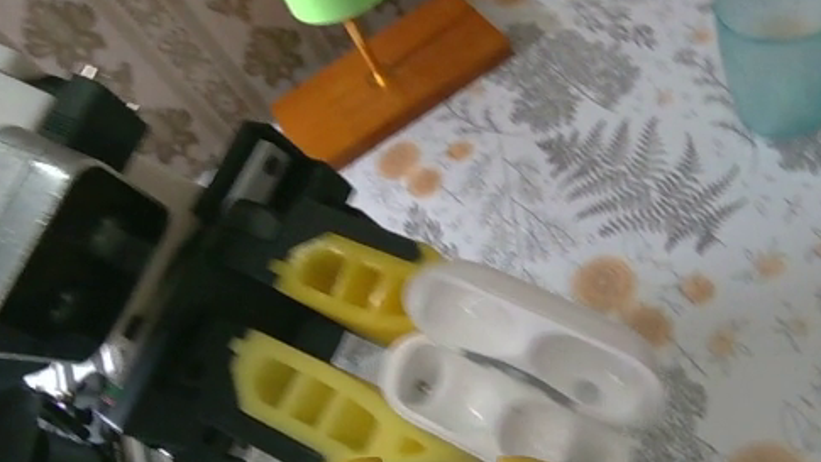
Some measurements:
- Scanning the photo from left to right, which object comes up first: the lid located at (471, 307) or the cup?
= the lid
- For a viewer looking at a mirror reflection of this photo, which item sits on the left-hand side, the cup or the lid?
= the cup
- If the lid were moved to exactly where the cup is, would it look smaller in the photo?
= yes
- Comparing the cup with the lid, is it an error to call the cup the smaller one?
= yes
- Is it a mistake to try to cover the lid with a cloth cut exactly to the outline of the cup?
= no
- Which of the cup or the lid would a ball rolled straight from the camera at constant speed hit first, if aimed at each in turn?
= the lid
